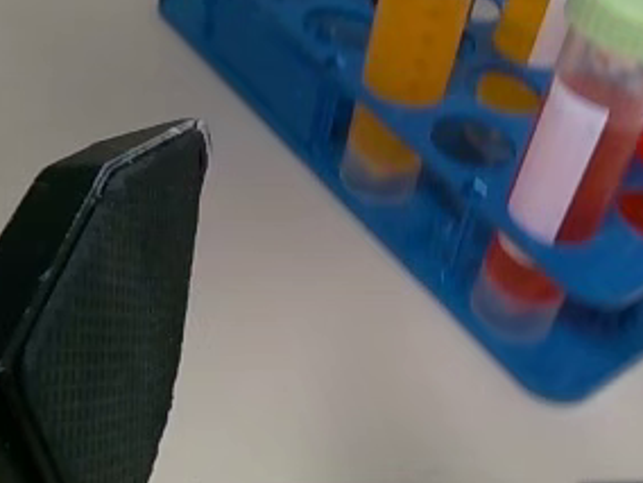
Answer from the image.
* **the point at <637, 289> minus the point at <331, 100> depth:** -2.5 inches
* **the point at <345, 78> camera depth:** 11.5 inches
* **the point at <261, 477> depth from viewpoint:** 9.3 inches
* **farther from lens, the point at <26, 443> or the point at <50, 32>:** the point at <50, 32>
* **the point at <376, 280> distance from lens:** 11.5 inches
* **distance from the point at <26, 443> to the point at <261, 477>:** 6.8 inches
